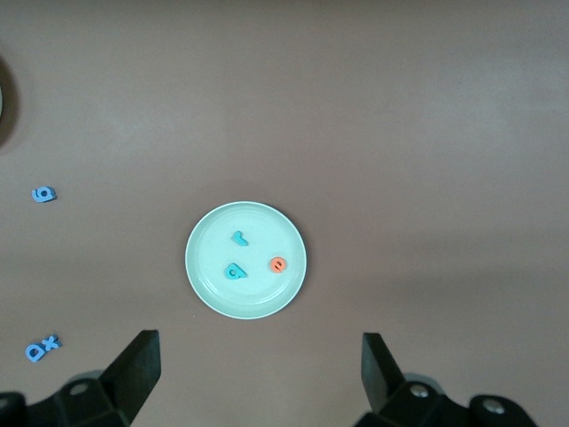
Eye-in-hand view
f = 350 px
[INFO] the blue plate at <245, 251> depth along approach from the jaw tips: 16 in
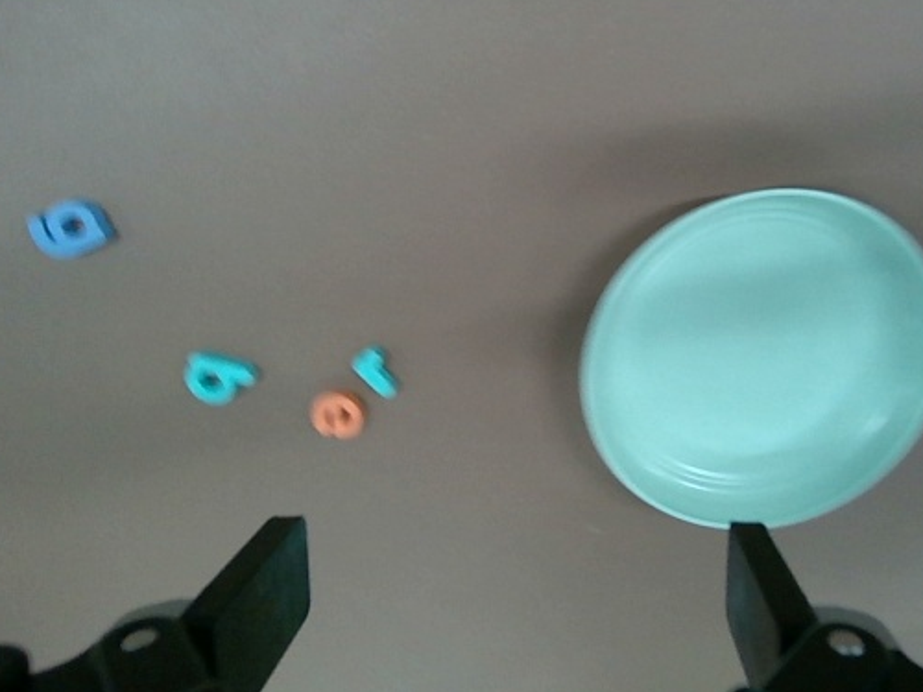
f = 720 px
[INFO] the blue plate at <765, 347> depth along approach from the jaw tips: 9 in
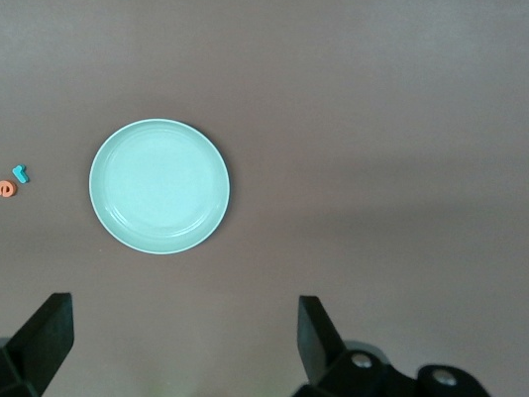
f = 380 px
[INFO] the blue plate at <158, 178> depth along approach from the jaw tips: 16 in
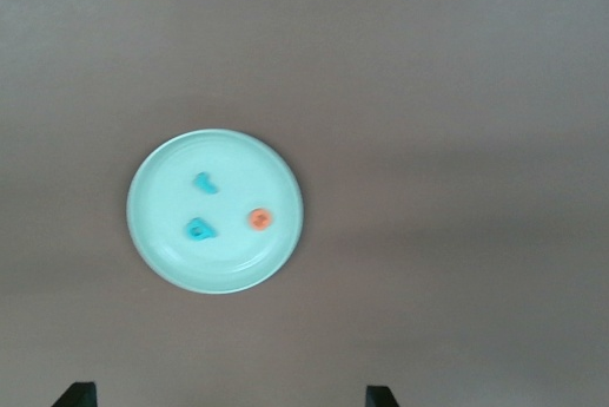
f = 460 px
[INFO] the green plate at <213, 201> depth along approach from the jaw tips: 15 in
